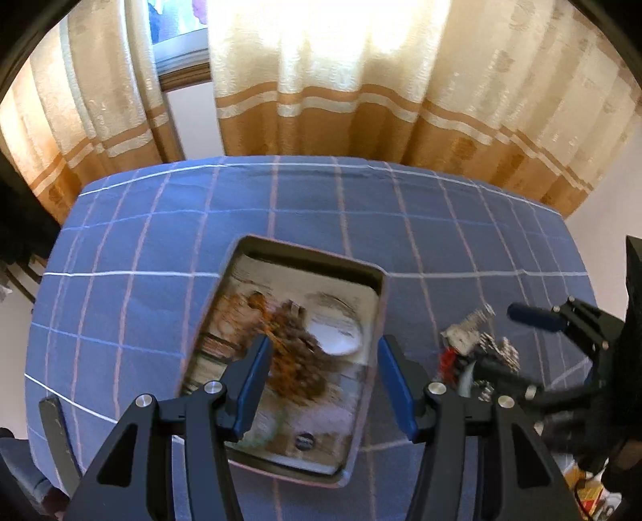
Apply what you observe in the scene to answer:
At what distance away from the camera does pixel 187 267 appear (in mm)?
254

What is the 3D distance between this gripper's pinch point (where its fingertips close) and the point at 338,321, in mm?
116

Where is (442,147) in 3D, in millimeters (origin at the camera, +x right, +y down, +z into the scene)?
(379, -411, 644)

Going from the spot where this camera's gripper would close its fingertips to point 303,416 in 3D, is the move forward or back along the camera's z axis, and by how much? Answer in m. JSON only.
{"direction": "forward", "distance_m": 0.069}

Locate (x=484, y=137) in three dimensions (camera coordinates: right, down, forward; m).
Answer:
(0.495, -0.428, 0.552)

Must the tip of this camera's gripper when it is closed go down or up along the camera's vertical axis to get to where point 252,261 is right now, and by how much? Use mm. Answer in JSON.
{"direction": "up", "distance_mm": 51}

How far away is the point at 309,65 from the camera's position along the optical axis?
423mm

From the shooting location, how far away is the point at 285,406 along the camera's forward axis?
0.202 meters

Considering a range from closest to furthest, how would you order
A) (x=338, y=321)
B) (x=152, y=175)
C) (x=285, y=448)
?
(x=285, y=448) → (x=338, y=321) → (x=152, y=175)

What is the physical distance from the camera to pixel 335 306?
251 millimetres

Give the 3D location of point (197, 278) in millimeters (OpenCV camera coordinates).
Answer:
(-140, 3, 250)

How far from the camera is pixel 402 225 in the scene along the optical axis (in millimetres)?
312

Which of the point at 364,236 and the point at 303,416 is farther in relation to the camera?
the point at 364,236

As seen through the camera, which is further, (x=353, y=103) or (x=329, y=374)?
(x=353, y=103)

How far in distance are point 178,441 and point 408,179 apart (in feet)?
1.499

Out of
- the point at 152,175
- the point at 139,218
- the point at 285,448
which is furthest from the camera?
the point at 152,175

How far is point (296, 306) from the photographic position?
244 millimetres

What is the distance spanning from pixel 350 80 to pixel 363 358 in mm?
596

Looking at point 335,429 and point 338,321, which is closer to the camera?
point 335,429

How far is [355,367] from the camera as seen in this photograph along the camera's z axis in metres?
0.225

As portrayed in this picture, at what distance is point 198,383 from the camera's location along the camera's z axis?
0.629 feet

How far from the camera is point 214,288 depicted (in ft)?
0.654

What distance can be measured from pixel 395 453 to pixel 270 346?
183 millimetres

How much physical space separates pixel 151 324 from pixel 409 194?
14.95 inches

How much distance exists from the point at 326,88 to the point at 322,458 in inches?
27.44

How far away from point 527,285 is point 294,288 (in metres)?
0.355

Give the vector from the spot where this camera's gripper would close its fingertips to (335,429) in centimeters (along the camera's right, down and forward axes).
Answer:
(1.1, 10.6, 6.5)
